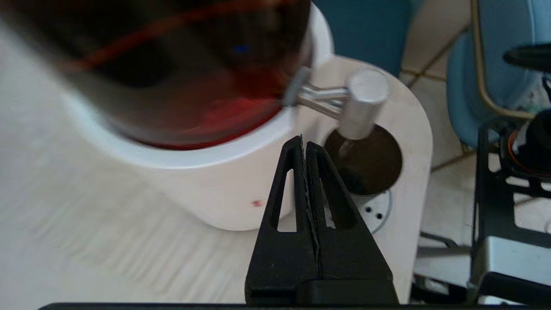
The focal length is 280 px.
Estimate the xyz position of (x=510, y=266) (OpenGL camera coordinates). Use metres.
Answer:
(0.331, -0.152, -0.393)

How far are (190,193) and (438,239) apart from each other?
0.926 meters

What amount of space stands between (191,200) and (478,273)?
1.425 feet

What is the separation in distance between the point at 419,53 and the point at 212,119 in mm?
1365

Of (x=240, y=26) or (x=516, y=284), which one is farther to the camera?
(x=516, y=284)

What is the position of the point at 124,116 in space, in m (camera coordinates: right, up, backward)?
(-0.089, 0.025, -0.163)

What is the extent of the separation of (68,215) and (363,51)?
0.926 meters

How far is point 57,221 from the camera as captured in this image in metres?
0.428

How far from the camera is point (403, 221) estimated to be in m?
0.395

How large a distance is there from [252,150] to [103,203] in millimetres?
367

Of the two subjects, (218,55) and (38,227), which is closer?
(218,55)

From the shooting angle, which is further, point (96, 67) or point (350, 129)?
point (350, 129)

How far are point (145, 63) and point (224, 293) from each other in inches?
12.84

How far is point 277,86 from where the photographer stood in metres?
0.180

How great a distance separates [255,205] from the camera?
0.899ft

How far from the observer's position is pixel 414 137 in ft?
1.478

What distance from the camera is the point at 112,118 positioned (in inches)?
6.80

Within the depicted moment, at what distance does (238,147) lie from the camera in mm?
182

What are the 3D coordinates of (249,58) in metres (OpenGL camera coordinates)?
(-0.015, 0.055, -0.152)

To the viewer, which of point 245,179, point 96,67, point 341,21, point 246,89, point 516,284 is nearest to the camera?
point 96,67

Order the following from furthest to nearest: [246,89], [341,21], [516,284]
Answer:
[341,21]
[516,284]
[246,89]

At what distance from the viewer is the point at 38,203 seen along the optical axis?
17.47 inches

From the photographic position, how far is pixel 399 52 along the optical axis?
0.957m
